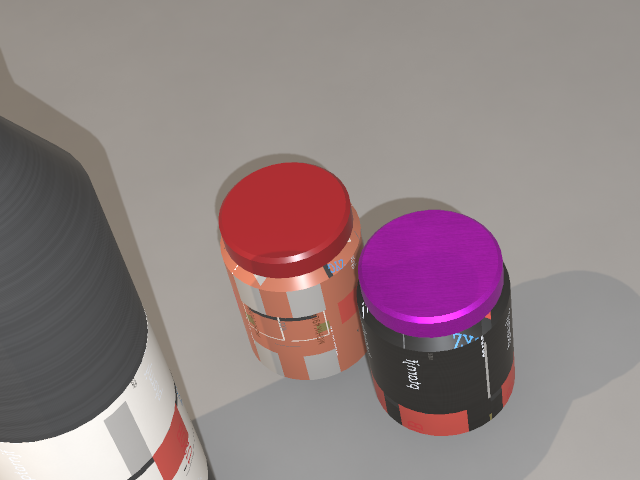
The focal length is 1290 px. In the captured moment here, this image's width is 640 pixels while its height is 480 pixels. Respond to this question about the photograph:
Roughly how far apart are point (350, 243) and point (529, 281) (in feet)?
0.41

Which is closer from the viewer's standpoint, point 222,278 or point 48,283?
point 48,283

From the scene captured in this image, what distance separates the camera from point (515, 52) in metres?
0.82

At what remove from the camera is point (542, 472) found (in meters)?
0.63

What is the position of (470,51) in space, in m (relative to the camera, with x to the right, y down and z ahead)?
(0.096, -0.120, 0.823)

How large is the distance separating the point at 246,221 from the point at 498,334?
13.1cm

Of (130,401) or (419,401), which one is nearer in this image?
(130,401)

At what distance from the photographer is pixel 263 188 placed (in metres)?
0.63

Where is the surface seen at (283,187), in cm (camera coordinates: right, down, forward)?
(-1.8, -2.6, 63.1)

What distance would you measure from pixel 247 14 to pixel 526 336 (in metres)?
0.33

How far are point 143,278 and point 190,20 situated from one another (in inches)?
8.74

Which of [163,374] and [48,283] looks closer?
[48,283]

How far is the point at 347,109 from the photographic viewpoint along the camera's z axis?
0.81 m

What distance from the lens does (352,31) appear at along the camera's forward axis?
33.50 inches

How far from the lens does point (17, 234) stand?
0.43 m

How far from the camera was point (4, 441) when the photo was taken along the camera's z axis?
0.49 m

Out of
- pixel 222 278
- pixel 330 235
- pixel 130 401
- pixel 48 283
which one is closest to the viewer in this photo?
pixel 48 283

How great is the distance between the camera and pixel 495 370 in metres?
0.62

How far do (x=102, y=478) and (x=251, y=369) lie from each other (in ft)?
0.58

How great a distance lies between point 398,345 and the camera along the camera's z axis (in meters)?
0.59

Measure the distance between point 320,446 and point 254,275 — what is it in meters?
0.10

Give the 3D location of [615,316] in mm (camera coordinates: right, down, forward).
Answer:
(155, 40, 679)

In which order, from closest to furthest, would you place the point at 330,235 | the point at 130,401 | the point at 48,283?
the point at 48,283 < the point at 130,401 < the point at 330,235
